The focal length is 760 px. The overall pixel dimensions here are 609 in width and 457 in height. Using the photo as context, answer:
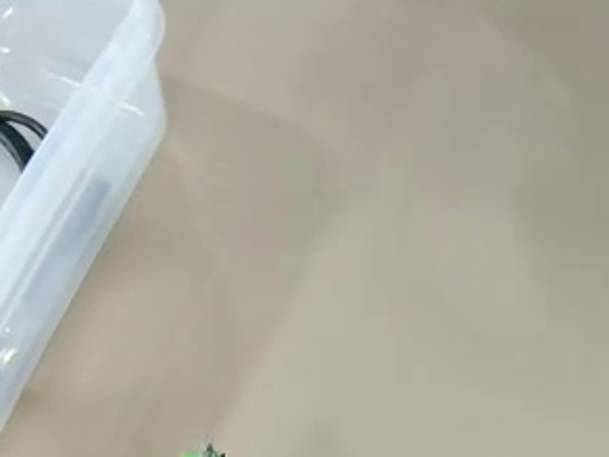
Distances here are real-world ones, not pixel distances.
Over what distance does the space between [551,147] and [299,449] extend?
0.732ft

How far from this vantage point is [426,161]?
1.396 ft

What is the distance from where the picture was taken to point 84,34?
16.58 inches

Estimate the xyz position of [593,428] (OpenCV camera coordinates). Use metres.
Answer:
(0.146, 0.101, 0.354)

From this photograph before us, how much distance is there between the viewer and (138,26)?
1.129 feet

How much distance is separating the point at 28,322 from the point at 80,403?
56mm

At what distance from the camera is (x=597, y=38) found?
0.454m

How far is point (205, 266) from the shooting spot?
1.354 feet

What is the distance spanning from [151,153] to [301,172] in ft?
0.290

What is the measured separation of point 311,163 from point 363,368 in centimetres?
12.3

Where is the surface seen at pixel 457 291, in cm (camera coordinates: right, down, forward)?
(8.0, 3.3, 39.2)

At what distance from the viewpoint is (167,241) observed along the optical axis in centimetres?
42.1

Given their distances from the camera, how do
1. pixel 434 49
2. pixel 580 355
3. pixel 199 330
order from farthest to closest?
pixel 434 49
pixel 199 330
pixel 580 355

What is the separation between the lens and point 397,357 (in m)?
0.380

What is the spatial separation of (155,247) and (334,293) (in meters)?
0.105

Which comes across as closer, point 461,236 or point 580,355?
point 580,355

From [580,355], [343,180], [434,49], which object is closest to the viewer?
[580,355]

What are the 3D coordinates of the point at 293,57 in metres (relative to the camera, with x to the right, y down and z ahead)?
(-0.009, -0.106, 0.465)

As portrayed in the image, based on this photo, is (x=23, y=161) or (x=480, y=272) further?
(x=23, y=161)

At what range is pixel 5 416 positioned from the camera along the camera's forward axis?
0.379m

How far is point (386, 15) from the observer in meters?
0.473

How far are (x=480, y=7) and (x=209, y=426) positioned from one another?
1.009ft

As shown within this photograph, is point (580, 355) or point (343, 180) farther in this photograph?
point (343, 180)
